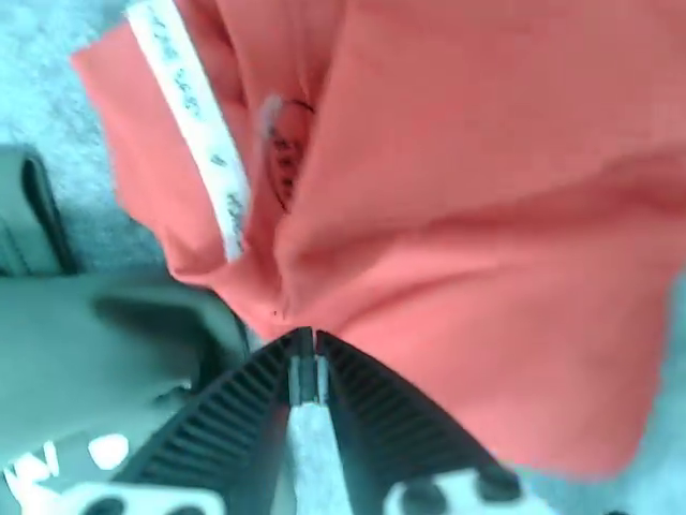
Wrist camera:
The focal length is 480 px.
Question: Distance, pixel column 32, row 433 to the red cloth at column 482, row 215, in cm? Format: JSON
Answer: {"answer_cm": 13.7}

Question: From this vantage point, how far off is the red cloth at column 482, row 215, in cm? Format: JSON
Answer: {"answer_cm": 14.6}

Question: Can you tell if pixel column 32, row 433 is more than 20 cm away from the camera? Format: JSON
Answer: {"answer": false}

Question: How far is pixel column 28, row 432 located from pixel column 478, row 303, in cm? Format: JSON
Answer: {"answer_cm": 13.3}

